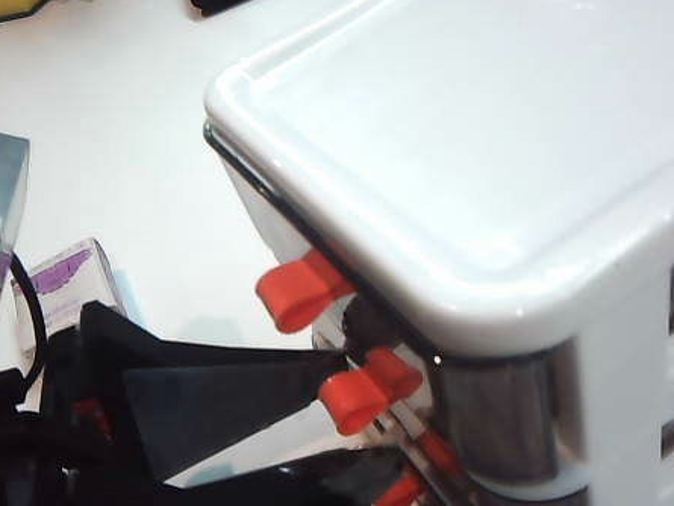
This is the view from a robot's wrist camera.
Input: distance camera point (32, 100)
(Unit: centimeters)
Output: Around 65.3 cm
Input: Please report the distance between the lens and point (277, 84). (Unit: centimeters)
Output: Around 18.9 cm
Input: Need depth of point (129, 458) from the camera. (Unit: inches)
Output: Around 8.2 in
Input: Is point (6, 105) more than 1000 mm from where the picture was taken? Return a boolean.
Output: False
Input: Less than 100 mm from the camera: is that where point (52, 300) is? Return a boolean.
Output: False
